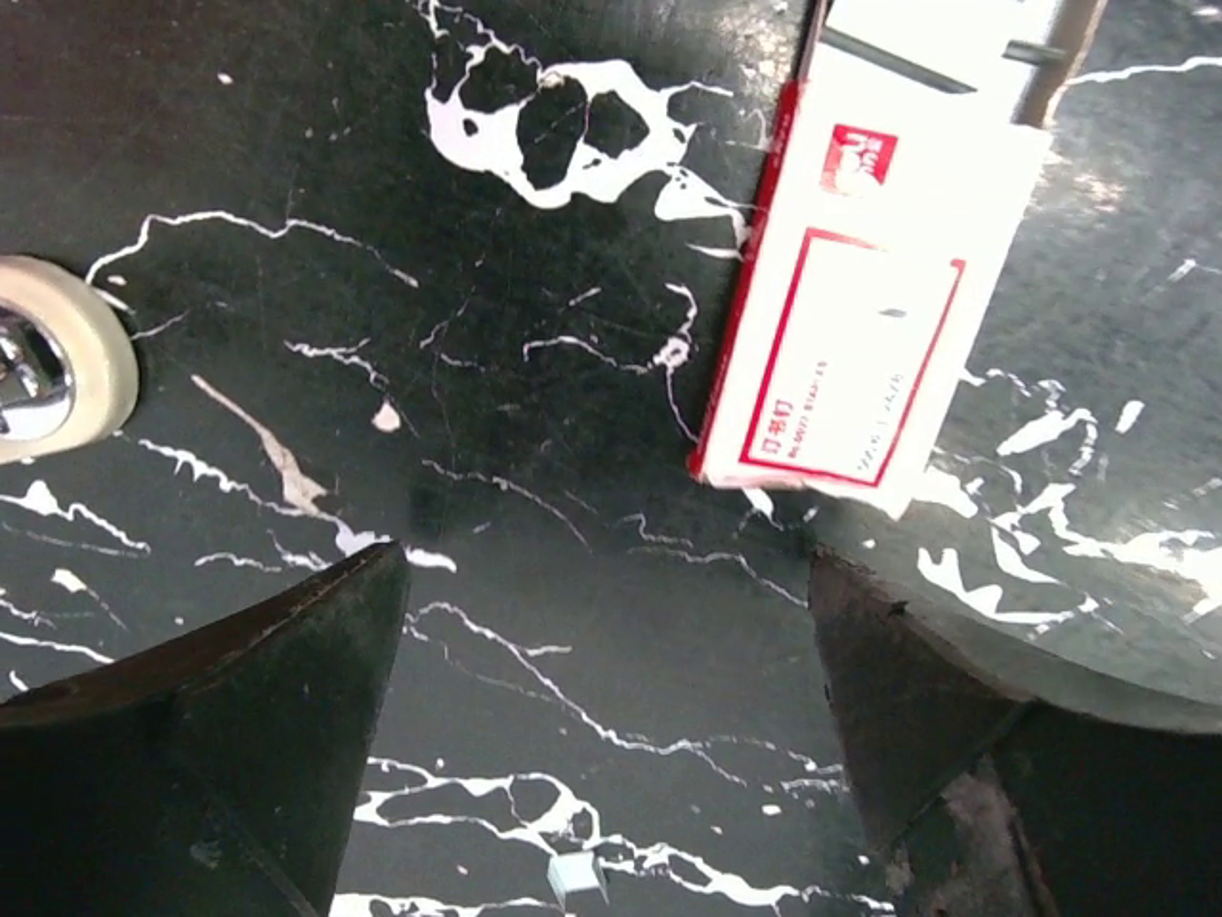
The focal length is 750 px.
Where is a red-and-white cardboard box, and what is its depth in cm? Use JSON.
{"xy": [909, 144], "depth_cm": 11.1}
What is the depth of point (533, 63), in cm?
12.0
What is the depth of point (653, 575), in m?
0.159
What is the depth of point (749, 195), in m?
0.127
